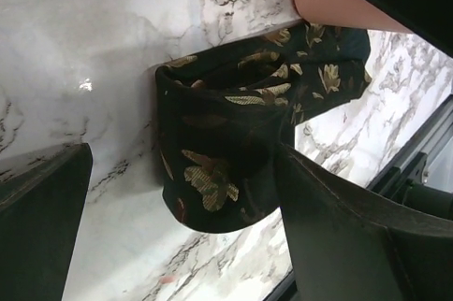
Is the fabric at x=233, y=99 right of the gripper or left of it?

Right.

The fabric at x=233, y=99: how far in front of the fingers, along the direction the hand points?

Approx. 0.9cm.

